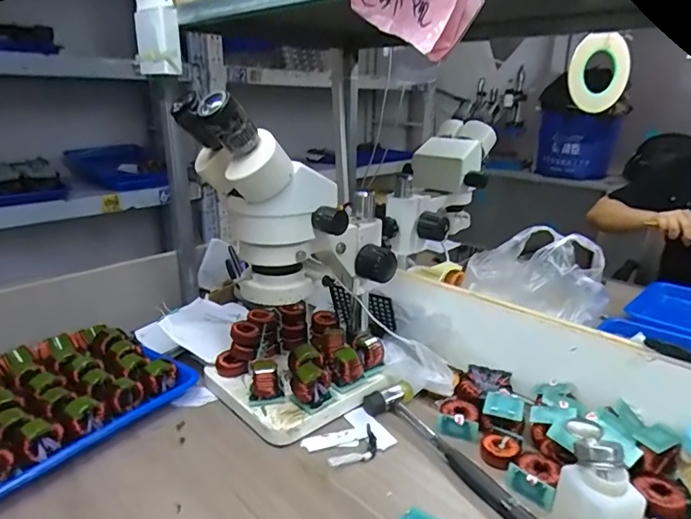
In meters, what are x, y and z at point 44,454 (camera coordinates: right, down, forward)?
(-0.339, 0.219, 0.533)

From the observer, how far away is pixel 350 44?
3.472ft

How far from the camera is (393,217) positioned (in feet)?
2.81

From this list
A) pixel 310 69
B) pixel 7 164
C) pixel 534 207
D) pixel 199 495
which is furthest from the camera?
pixel 534 207

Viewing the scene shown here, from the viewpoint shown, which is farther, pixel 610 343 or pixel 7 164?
pixel 7 164

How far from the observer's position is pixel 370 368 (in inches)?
26.99

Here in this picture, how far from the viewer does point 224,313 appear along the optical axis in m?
0.82

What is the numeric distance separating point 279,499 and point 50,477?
265mm

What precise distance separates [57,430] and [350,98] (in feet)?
2.89

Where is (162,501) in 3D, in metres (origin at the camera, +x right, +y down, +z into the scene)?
(-0.194, 0.257, 0.504)

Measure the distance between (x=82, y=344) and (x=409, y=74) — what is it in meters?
0.81

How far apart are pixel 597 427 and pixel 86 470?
1.838ft

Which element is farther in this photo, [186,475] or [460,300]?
[460,300]

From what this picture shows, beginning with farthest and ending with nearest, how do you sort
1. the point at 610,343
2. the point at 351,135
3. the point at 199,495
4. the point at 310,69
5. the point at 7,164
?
the point at 310,69 > the point at 7,164 > the point at 351,135 > the point at 610,343 > the point at 199,495

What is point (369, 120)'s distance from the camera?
2.53 meters

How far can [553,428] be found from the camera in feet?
1.77

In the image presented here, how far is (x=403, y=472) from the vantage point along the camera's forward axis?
54.6 centimetres

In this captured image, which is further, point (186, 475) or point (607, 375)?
point (607, 375)

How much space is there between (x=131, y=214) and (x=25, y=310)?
0.79 metres

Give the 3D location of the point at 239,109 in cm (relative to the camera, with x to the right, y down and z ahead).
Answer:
(-11.2, -15.8, 50.2)

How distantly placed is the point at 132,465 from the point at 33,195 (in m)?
1.05

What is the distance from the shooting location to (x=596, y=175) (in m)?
2.08

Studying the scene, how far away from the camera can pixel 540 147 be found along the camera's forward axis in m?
2.11
